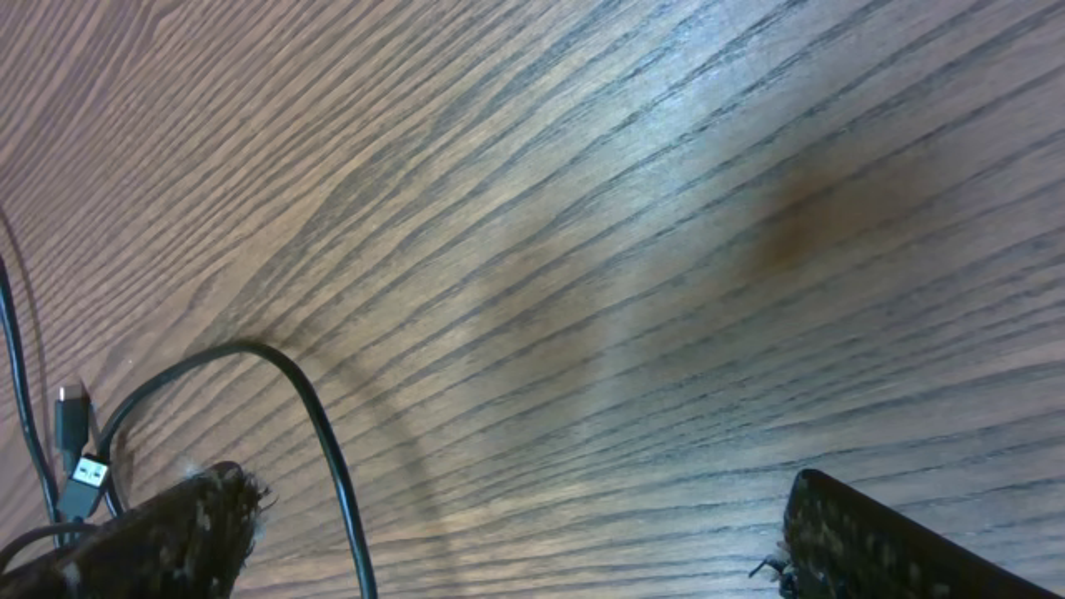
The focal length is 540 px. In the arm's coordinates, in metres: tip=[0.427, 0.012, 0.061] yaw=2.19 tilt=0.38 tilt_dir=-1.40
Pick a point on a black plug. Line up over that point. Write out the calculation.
Black plug: at (72, 405)
Where the gripper would land: (608, 360)
Offset right in the image: about -0.266 m
Offset up in the image: about -0.062 m
Image right, in the arm's axes = (cos(yaw), sin(yaw)) = (cos(2.19), sin(2.19)) = (-0.580, 0.814)
Image up, in the arm's axes = (-sin(yaw), cos(yaw)) = (-0.814, -0.580)
Move = offset right * image right + offset up * image up = -0.266 * (-0.580, 0.814) + (-0.062) * (-0.814, -0.580) = (0.205, -0.181) m
Target = tip + move = (0.427, 0.012) + (0.205, -0.181) = (0.632, -0.169) m
Distance to move = sqrt(0.205^2 + (-0.181)^2) = 0.273 m
Lined up before moving (within 0.02 m)? 0.273 >= 0.02, so no
